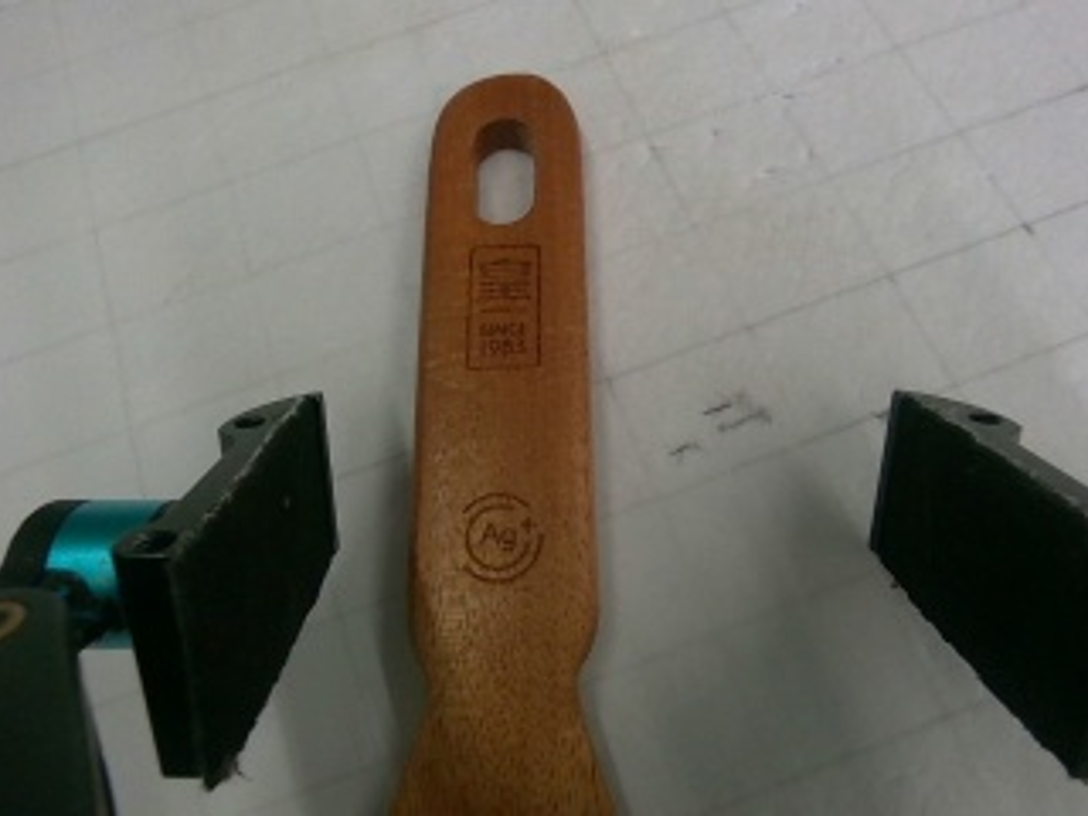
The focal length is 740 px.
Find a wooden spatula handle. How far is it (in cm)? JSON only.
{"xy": [504, 552], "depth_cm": 9.6}
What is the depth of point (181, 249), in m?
0.125
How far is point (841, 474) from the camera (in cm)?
10.5
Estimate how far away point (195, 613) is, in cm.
6.1
